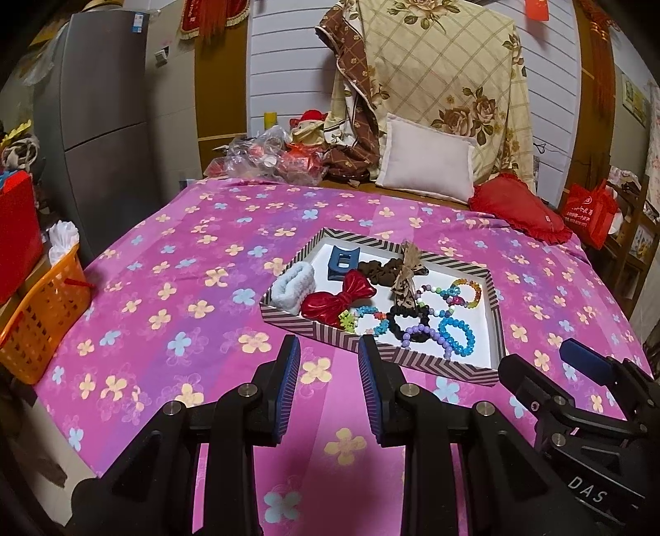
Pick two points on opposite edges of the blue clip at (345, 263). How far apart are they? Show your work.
Physical span ≈ 4.8 cm
Opposite edges: (328, 262), (357, 265)
Span in the image = √((357 − 328)² + (265 − 262)²) = 29 px
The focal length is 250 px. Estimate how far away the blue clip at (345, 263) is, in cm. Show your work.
Distance from the camera = focal length × physical span ÷ span in the image = 250 × 4.8 ÷ 29 = 41.4 cm
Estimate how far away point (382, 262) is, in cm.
46.0
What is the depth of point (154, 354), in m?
0.28
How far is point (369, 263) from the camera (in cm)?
41.7
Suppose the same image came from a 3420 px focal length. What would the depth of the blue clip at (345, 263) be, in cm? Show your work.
Distance from the camera = focal length × physical span ÷ span in the image = 3420 × 4.8 ÷ 29 = 566.1 cm
